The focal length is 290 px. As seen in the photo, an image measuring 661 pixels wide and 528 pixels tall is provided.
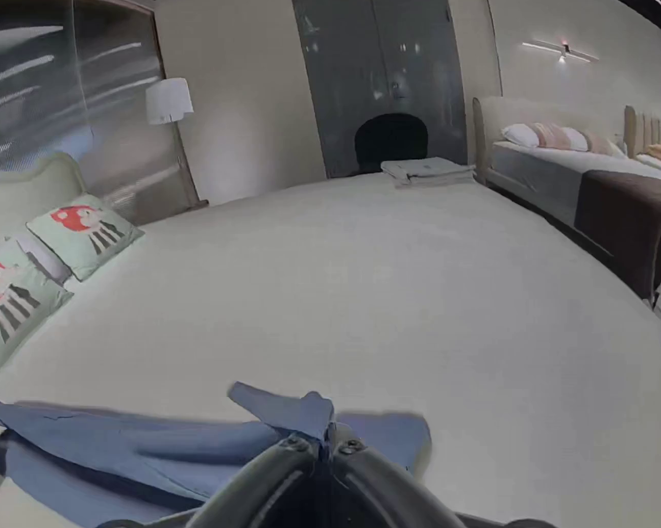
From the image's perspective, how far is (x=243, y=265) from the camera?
1.983 feet

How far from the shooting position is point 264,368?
326mm

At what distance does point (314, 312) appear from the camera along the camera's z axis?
1.348 feet

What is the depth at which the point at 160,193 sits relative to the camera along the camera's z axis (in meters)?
2.216

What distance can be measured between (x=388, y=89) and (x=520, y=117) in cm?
129.8

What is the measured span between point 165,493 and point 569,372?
405mm

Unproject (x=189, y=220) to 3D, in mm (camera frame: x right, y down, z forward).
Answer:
(-600, -197, 1150)

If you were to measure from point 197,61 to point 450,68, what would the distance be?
2415 mm

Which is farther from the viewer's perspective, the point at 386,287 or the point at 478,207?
the point at 478,207

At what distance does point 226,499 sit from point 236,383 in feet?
0.893

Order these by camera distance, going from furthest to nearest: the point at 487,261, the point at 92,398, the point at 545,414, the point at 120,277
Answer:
the point at 120,277
the point at 487,261
the point at 92,398
the point at 545,414

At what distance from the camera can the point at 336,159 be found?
8.992 ft

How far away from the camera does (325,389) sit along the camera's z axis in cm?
28.4

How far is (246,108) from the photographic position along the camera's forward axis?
8.159 ft

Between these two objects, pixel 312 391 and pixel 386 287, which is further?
pixel 386 287

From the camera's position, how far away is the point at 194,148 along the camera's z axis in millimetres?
2638

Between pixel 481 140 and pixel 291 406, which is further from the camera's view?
pixel 481 140

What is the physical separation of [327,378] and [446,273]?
0.870ft

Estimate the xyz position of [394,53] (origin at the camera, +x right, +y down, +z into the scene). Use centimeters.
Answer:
(58.0, -199.4, 225.0)

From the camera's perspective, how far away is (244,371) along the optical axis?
32.5 cm

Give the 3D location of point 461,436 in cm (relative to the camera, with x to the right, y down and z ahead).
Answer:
(11.7, 14.9, 20.7)

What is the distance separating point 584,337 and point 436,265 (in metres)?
0.265

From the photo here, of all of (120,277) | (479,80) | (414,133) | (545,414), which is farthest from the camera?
(479,80)
